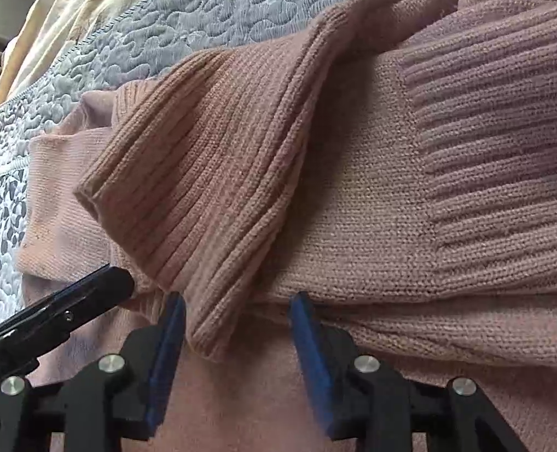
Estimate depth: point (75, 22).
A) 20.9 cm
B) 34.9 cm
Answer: B)
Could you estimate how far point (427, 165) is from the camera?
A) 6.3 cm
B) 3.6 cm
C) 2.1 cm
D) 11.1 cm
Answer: D)
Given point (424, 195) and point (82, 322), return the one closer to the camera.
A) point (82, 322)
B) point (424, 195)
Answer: B)
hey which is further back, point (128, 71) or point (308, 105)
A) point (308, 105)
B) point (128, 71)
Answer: B)
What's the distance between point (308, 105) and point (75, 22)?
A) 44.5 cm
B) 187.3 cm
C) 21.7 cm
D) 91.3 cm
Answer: A)
